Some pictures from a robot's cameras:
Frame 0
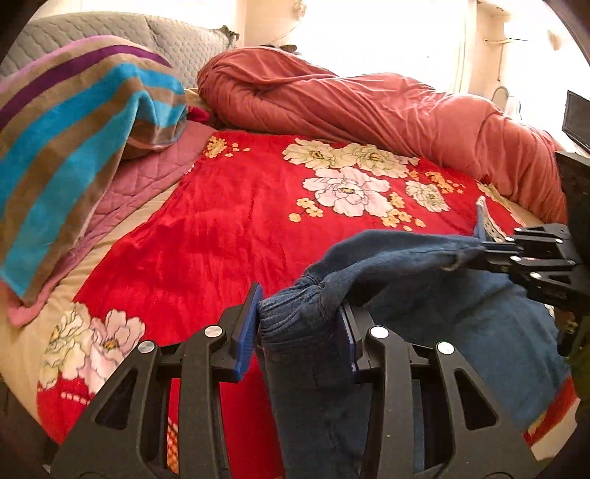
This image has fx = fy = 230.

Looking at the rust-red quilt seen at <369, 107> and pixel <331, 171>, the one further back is the rust-red quilt seen at <369, 107>.
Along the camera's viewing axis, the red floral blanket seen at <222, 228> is 281 mm out.
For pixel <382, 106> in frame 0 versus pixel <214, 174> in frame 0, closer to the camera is pixel <214, 174> in frame 0.
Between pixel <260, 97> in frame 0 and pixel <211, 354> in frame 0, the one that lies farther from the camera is pixel <260, 97> in frame 0.
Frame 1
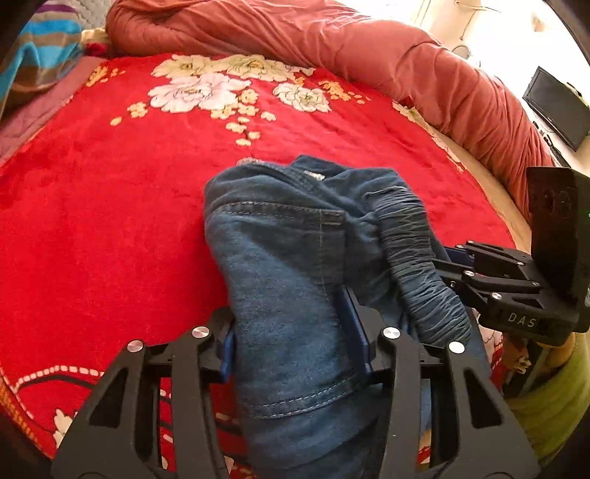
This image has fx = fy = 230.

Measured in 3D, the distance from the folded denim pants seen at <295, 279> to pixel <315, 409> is 61 mm.
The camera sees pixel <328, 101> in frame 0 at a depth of 540 mm.
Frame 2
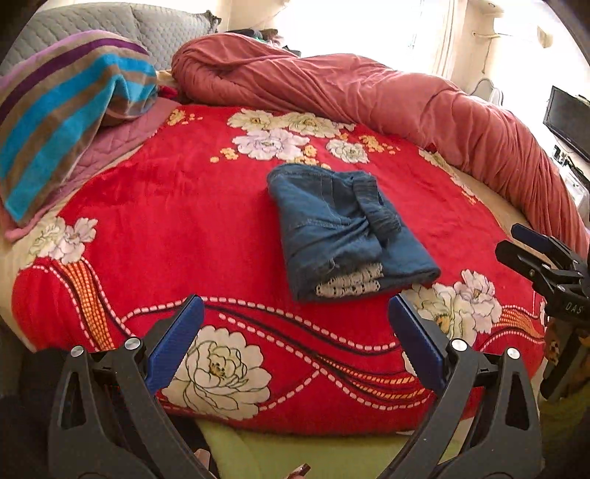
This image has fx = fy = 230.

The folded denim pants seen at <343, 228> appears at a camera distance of 213 mm.
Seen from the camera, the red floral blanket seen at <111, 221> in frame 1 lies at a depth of 131 mm.
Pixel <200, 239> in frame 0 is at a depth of 263 mm.
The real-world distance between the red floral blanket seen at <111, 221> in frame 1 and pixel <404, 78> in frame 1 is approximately 704 mm.
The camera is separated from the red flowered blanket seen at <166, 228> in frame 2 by 249 mm.
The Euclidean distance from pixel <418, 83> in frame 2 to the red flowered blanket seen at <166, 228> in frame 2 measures 856 mm.
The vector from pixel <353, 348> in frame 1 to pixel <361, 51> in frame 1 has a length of 627 mm.
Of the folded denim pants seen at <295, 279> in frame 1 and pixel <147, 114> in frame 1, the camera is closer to the folded denim pants seen at <295, 279> in frame 1.
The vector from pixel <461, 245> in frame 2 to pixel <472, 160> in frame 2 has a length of 531 mm.
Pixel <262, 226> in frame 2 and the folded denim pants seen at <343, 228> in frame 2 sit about 106 mm from each other.
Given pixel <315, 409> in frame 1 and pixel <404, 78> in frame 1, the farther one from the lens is pixel <404, 78> in frame 1.
